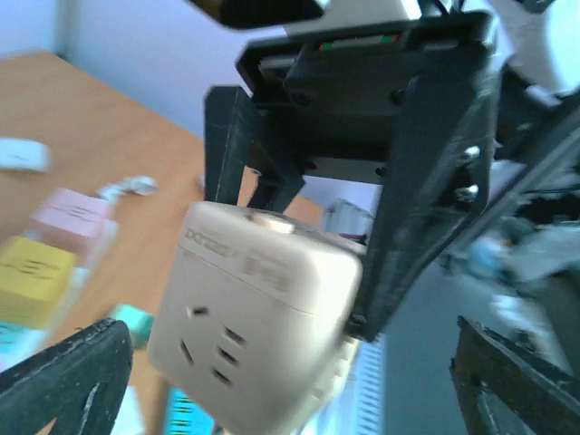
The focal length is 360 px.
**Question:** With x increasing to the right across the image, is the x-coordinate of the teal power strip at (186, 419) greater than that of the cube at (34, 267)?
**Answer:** Yes

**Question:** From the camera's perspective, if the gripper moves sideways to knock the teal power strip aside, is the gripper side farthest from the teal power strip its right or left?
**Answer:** Right

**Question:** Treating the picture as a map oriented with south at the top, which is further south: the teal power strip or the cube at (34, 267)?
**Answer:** The cube

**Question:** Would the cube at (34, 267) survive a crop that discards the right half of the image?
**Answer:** Yes

